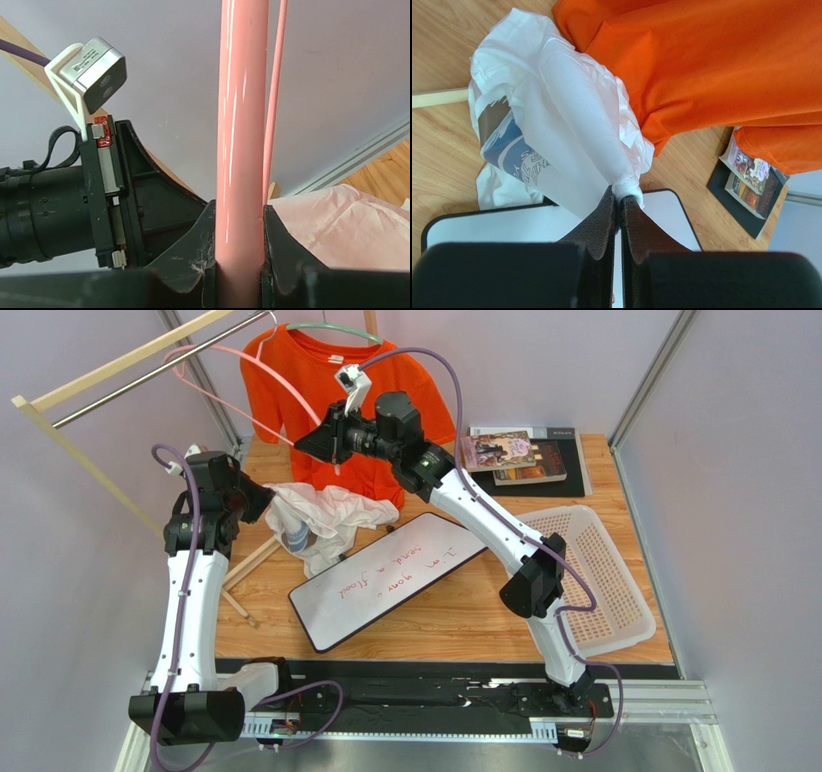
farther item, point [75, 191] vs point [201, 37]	Point [201, 37].
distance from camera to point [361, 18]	51.8 centimetres.
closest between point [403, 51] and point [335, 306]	Point [335, 306].
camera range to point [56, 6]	45.2 centimetres.
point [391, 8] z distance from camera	51.6 centimetres.
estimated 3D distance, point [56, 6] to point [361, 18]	40.7 centimetres.
